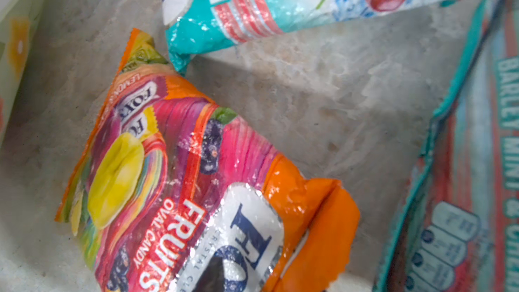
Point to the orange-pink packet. 188,181
